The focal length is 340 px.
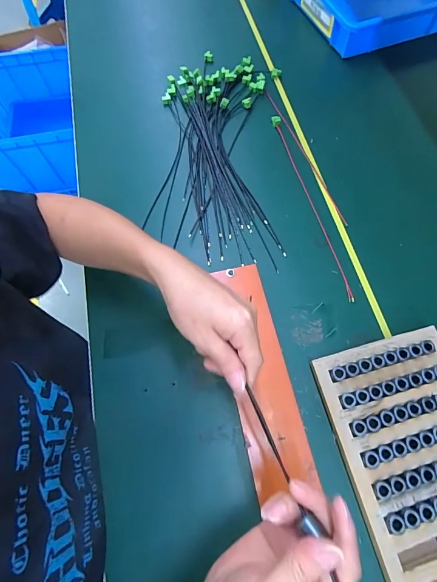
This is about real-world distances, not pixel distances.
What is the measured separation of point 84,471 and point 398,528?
1.081ft

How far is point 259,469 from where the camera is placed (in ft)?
1.352

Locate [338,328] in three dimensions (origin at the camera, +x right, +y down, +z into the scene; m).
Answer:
(0.167, 0.052, 0.463)

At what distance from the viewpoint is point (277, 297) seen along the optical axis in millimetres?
480

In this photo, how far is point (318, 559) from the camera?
24.4 cm

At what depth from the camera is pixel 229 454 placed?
41.0 cm

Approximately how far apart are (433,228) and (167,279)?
0.511 meters

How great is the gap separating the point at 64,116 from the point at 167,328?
1070mm

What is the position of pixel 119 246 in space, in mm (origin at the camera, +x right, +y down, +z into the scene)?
(-103, -48, 363)

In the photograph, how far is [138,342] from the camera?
0.459m

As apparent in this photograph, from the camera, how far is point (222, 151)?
0.567m

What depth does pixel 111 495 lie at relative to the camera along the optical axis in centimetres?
40.8

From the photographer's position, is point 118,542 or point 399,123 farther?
point 399,123

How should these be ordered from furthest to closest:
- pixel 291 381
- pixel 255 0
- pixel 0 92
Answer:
pixel 0 92 > pixel 255 0 > pixel 291 381

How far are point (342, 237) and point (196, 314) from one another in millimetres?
304

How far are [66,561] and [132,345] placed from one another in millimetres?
217

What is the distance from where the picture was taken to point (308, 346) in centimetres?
45.6

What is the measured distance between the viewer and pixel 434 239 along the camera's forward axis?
0.582m

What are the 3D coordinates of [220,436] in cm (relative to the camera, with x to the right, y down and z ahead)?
(0.3, 17.3, 41.7)

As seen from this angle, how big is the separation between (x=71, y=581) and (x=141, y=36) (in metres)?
0.828

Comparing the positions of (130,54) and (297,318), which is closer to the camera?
(297,318)

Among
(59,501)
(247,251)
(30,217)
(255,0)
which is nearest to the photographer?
(59,501)
